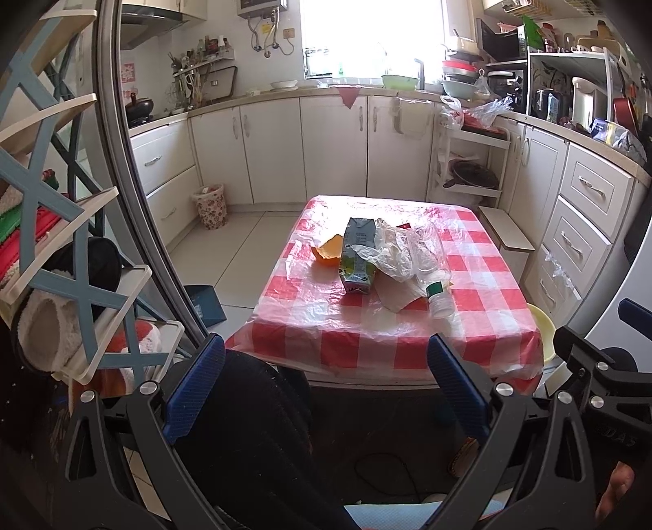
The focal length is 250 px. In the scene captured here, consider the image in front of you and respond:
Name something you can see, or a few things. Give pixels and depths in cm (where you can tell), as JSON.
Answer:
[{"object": "orange peel", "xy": [328, 252], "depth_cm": 50.9}, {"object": "dark dustpan", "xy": [205, 303], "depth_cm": 99.4}, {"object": "red-checked cloth", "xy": [468, 309], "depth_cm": 37.4}, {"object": "shelf rack", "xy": [61, 245]}, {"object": "green band", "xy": [437, 289]}, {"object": "floral waste bin", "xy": [211, 206], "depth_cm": 142.9}]

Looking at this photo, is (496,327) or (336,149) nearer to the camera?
(496,327)

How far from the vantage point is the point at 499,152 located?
100.3 centimetres

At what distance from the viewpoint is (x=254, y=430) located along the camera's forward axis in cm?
17.0

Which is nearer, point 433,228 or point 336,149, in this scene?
point 433,228

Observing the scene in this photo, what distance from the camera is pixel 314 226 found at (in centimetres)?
61.2

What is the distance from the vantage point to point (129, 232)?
0.430 m

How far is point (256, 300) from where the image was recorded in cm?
102.5

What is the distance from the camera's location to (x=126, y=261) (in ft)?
1.236

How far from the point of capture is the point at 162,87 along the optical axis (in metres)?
1.358

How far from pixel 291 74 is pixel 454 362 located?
2.030m

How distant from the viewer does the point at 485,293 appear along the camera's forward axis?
15.68 inches

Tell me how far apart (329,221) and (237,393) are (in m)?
0.496

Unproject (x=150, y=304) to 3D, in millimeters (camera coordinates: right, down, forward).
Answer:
(-414, 94, 488)

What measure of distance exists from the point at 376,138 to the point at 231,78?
1.252 metres

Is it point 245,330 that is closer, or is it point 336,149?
point 245,330

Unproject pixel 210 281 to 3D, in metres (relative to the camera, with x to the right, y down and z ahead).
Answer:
(-0.549, 0.080, 1.128)

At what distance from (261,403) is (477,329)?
33.3 cm
